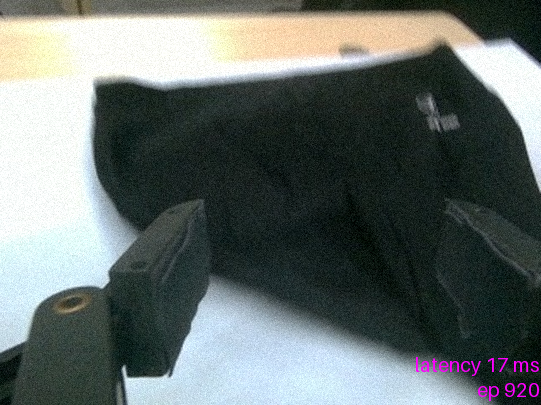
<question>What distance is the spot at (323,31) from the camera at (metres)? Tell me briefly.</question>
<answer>Close to 0.403 m.</answer>
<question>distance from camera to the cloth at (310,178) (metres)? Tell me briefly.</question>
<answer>About 0.222 m.</answer>
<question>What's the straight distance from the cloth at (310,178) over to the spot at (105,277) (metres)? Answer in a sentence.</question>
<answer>It comes to 0.122 m.</answer>
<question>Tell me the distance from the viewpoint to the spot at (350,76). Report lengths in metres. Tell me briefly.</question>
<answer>Looks like 0.309 m.</answer>
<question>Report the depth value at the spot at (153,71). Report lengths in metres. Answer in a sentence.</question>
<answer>Its depth is about 0.292 m.</answer>
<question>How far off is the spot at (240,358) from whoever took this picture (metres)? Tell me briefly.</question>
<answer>About 0.168 m from the camera.</answer>
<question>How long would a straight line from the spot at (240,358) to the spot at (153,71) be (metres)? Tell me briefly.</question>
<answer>Roughly 0.228 m.</answer>
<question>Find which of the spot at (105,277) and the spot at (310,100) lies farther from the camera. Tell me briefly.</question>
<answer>Looks like the spot at (310,100).</answer>
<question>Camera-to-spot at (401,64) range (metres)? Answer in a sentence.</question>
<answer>Its depth is about 0.324 m.</answer>
